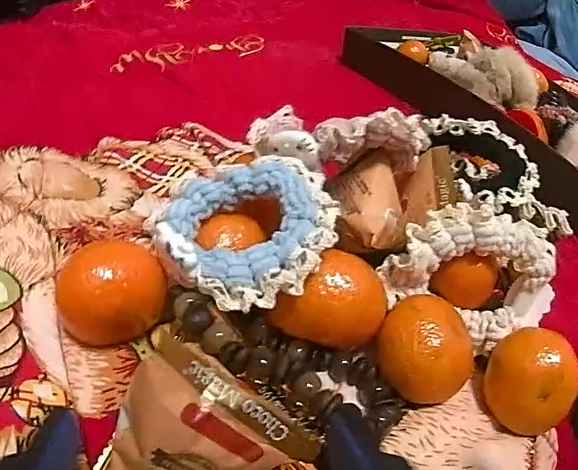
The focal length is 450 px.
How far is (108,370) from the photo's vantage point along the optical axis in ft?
0.439

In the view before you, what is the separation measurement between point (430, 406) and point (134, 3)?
1.854ft

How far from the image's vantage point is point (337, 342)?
0.148 meters

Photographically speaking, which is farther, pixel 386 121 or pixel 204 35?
pixel 204 35

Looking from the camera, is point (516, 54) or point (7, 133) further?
point (516, 54)

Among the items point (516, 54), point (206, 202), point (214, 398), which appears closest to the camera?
point (214, 398)

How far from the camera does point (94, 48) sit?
38.8cm

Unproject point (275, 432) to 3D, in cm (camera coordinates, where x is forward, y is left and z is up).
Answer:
(10.8, 0.2, -5.1)

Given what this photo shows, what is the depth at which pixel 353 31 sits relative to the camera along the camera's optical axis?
396 mm

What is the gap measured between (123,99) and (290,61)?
7.02 inches

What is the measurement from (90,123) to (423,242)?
0.218 metres

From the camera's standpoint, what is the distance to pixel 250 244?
15.7 cm

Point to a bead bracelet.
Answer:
(273, 356)

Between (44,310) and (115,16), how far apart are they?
475 millimetres

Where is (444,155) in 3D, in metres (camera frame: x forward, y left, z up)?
(0.196, -0.073, 0.038)

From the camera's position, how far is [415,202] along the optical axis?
0.659 feet

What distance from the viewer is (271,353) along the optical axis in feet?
0.456

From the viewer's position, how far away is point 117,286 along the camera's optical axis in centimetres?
13.3
